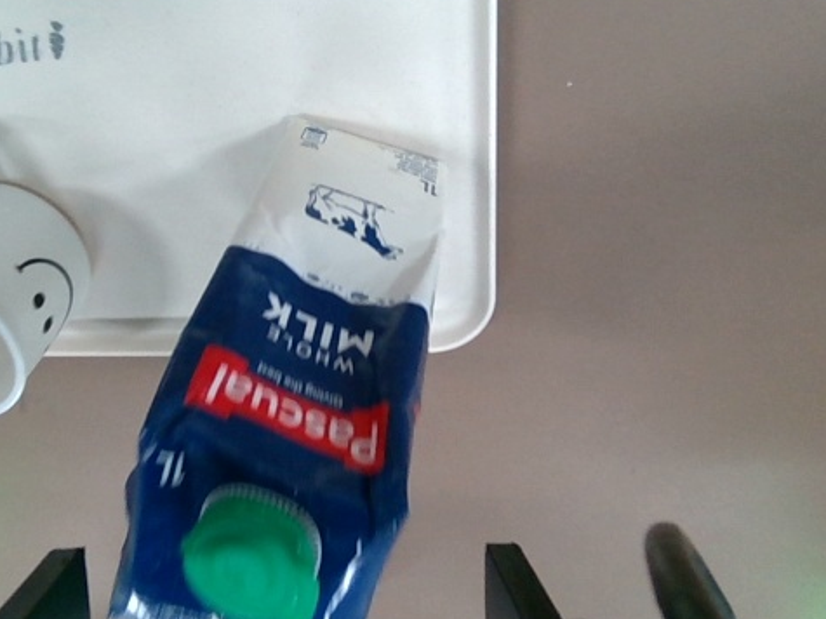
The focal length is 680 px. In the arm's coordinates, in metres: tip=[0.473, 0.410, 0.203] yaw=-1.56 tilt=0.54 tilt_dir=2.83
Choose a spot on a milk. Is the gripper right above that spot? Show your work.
Milk: at (293, 412)
Where the gripper would land: (286, 555)
Error right in the image ≈ -0.006 m
Error up in the image ≈ 0.015 m
Image right, in the arm's axes = (cos(yaw), sin(yaw)) = (cos(-1.56), sin(-1.56)) = (0.011, -1.000)
Image up, in the arm's axes = (-sin(yaw), cos(yaw)) = (1.000, 0.011)
Move = error right · image right + error up · image up = -0.006 · (0.011, -1.000) + 0.015 · (1.000, 0.011) = (0.015, 0.006) m
Goal = tip + move = (0.473, 0.410) + (0.015, 0.006) = (0.488, 0.416) m
Distance to move = √(0.015² + 0.006²) = 0.016 m
Lined up (within 0.02 m)? 0.016 < 0.02, so yes
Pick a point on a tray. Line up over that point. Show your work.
Tray: at (206, 30)
Where the gripper would land: (286, 555)
Error right in the image ≈ -0.079 m
Error up in the image ≈ 0.074 m
Image right, in the arm's axes = (cos(yaw), sin(yaw)) = (cos(-1.56), sin(-1.56)) = (0.011, -1.000)
Image up, in the arm's axes = (-sin(yaw), cos(yaw)) = (1.000, 0.011)
Move = error right · image right + error up · image up = -0.079 · (0.011, -1.000) + 0.074 · (1.000, 0.011) = (0.073, 0.080) m
Goal = tip + move = (0.473, 0.410) + (0.073, 0.080) = (0.546, 0.490) m
Distance to move = √(0.073² + 0.080²) = 0.108 m
Lined up already (within 0.02 m)? 0.108 ≥ 0.02, so no
